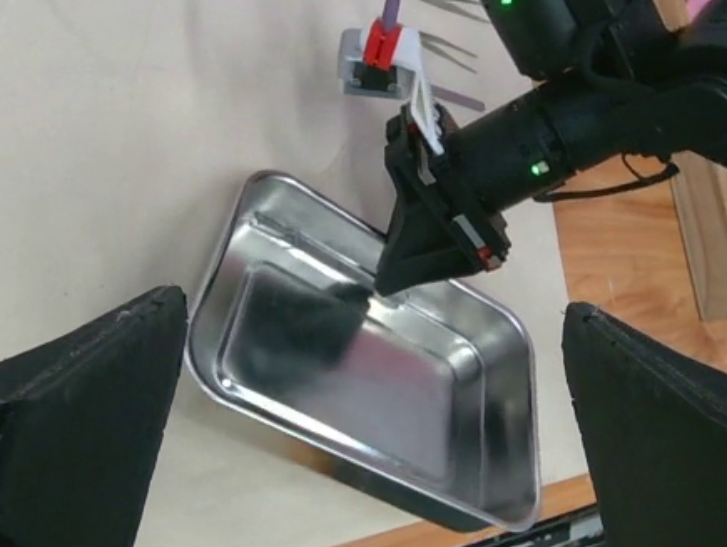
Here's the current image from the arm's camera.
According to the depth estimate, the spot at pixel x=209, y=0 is 43.6 centimetres from the camera.
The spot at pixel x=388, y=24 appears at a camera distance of 32.1 centimetres.
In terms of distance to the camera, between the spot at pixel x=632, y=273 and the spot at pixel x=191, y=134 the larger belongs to the spot at pixel x=632, y=273.
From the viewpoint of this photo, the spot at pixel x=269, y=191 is 40.6 centimetres away.
